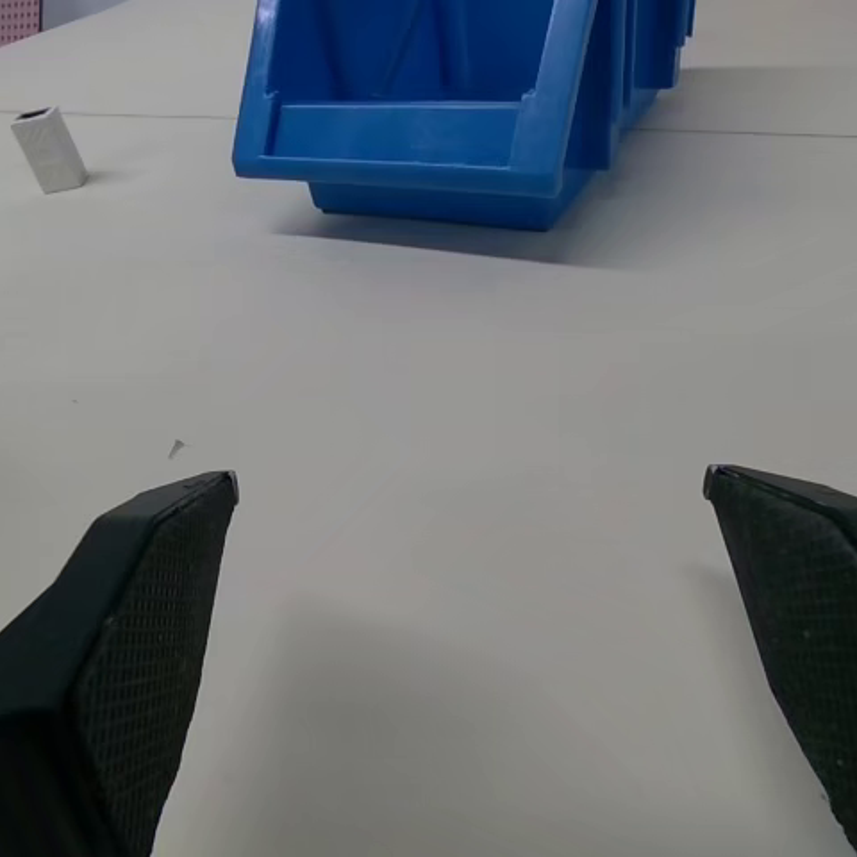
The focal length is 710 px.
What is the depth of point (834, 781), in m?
0.07
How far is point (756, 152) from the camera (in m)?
0.26
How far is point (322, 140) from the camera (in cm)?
22.9
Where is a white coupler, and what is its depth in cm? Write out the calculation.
Position in the image: (50, 147)
Opposite edges: (27, 162), (72, 140)
Size in the image = √((72 - 27)² + (162 - 140)²) = 50 px
Real size ≈ 2.3 cm
Distance = focal length · real size / size in the image = 710 · 2.3 / 50 = 32.7 cm
